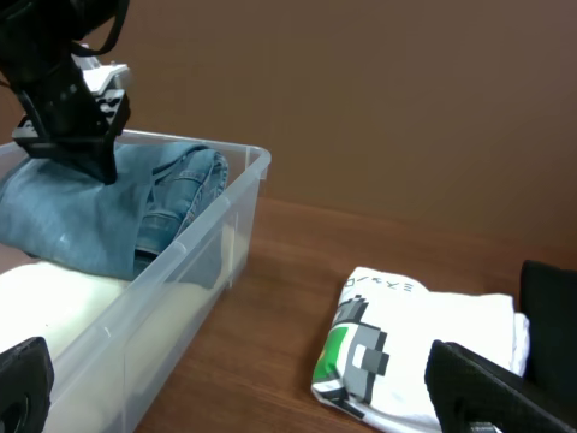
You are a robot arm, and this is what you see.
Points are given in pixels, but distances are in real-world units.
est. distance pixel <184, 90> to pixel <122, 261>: 37.8 centimeters
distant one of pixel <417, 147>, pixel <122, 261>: pixel <417, 147>
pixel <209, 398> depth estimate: 29.4 centimeters
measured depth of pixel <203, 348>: 34.1 centimeters
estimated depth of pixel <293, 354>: 34.8 centimeters
